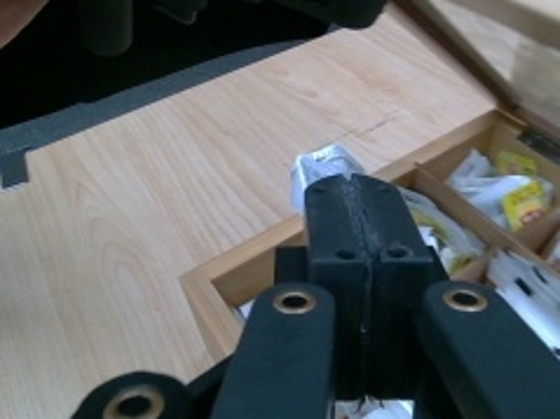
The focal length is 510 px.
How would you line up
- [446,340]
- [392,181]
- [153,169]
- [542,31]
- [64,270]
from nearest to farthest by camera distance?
[446,340]
[542,31]
[392,181]
[64,270]
[153,169]

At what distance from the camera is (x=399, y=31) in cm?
54.8

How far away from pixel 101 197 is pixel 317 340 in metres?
0.374

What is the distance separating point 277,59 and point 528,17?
0.444 m

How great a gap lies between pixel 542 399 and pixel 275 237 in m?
0.217

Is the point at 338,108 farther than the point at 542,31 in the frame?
Yes

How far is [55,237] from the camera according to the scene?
0.385 metres

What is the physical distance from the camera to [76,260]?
14.49 inches

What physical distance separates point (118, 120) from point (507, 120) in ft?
1.107

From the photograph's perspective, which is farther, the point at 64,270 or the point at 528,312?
the point at 64,270

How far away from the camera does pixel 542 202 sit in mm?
290

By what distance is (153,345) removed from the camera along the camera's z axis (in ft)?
1.041

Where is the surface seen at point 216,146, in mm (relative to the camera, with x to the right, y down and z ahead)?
(-54, -55, 438)

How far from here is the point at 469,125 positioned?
0.317 meters

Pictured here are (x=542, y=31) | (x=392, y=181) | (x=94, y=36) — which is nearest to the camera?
(x=542, y=31)

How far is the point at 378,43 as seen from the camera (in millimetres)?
533

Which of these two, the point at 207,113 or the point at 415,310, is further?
the point at 207,113

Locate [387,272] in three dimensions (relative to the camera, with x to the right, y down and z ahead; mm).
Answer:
(17, 10, 79)

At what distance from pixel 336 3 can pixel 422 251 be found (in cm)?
11.6

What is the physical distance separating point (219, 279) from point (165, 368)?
8.4 centimetres

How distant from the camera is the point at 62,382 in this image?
1.008 ft

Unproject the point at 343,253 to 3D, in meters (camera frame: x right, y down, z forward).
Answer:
(0.010, 0.007, 0.083)

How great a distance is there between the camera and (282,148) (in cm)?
42.9
